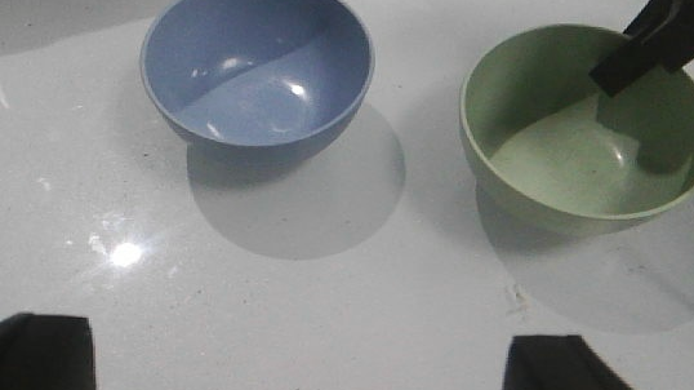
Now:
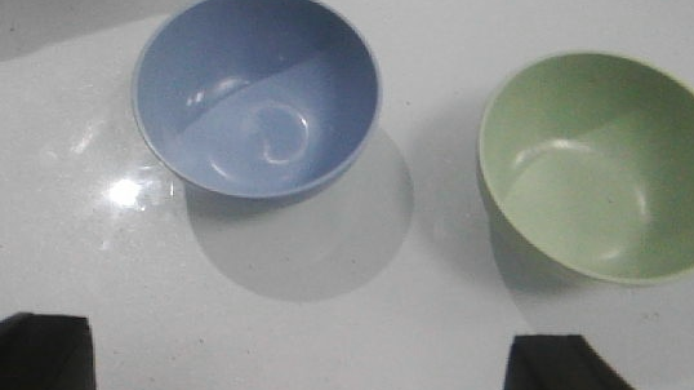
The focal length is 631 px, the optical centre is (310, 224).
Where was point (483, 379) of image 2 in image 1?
[475, 326]
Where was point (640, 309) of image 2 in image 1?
[625, 263]
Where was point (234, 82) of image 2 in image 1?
[236, 61]
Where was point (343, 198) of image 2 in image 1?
[338, 167]
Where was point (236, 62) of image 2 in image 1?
[237, 47]
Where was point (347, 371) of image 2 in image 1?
[343, 320]
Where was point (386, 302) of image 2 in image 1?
[380, 258]
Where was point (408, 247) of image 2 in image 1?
[400, 209]
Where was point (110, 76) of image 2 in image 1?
[119, 64]
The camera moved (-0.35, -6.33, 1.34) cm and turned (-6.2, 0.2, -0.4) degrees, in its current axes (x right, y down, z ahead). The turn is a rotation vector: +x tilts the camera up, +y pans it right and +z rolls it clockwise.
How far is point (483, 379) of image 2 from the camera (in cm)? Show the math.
In image 1: (475, 326)
Lens distortion: small
Corrected for the turn = (475, 326) rotated by (6.2, -0.2, 0.4) degrees = (470, 258)
Parallax in y = 258 − 379 = -121 px
Pixels from centre = 258 − 224 = 34 px
Depth = (focal length × move down − pixels from centre × move ahead) ÷ parallax = (631 × (-6.33) − 34 × 1.34) ÷ (-121) = (-3994.23 − 45.56) ÷ (-121) = -4039.79 ÷ (-121) = 33.4 cm
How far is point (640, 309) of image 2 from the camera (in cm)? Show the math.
In image 1: (625, 263)
Lens distortion: small
Corrected for the turn = (625, 263) rotated by (6.2, -0.2, 0.4) degrees = (622, 197)
Parallax in y = 197 − 309 = -112 px
Pixels from centre = 197 − 224 = -27 px
Depth = (focal length × move down − pixels from centre × move ahead) ÷ parallax = (631 × (-6.33) − (-27) × 1.34) ÷ (-112) = (-3994.23 − (-36.18)) ÷ (-112) = -3958.05 ÷ (-112) = 35.3 cm
